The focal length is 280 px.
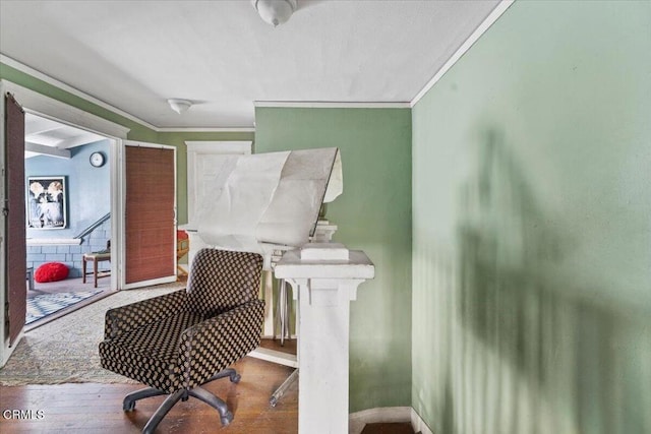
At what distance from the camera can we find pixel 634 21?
31.3 inches

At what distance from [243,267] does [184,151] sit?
3235mm

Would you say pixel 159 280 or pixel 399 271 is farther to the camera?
pixel 159 280

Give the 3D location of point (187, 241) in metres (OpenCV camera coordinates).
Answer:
(-2.21, 0.39, 4.54)

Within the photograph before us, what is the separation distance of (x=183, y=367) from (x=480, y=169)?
74.8 inches

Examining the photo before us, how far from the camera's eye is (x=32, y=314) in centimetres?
303

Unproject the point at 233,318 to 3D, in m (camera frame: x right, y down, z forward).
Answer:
(-0.54, 0.60, 1.67)

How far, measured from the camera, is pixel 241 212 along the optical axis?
5.05 ft

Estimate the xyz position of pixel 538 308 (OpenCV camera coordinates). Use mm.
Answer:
(891, 383, 1181)

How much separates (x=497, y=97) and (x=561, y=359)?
1191mm

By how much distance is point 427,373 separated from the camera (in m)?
2.33

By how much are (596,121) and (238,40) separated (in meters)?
1.81

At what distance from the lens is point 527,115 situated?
1.22 meters

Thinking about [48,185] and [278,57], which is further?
[48,185]

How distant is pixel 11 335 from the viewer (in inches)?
87.0

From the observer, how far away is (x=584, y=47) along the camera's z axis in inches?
37.4

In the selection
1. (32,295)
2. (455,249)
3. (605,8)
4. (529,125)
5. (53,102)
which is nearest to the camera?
(605,8)

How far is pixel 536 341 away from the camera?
46.6 inches

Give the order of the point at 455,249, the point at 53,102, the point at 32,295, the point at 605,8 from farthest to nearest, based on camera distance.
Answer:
the point at 32,295 → the point at 53,102 → the point at 455,249 → the point at 605,8

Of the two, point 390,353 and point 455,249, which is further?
point 390,353

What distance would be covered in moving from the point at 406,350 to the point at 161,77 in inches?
130

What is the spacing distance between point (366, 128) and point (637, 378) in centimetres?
246

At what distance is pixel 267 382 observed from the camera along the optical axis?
6.68 feet
